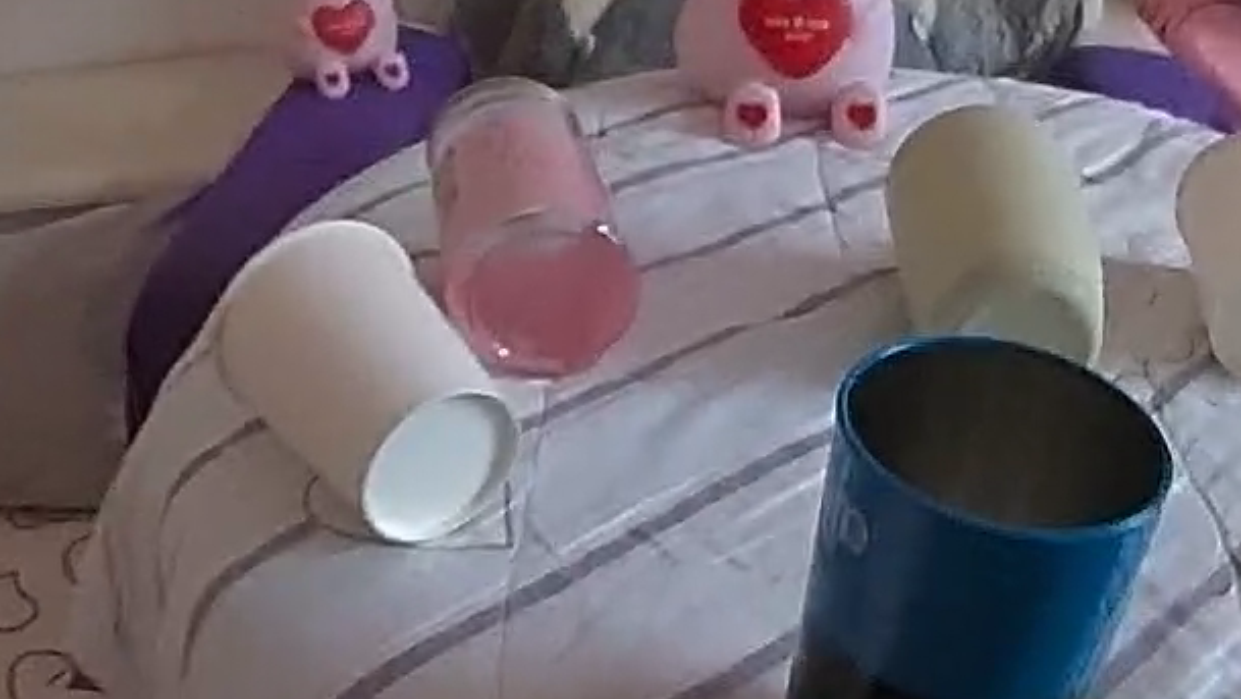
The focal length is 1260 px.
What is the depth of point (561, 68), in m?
1.140
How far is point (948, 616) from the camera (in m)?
0.206
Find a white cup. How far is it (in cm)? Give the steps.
Location: (331, 339)
Endpoints: (269, 246), (456, 526)
Size in pixels = sqrt((456 - 269)^2 + (526 - 246)^2) = 337 px
Physical size: about 10.3 cm
Distance from the camera = focal length * physical size / size in pixels = 1260 * 10.3 / 337 = 38.5 cm
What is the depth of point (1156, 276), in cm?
45.3
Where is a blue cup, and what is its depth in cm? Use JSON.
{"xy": [999, 486], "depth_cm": 23.9}
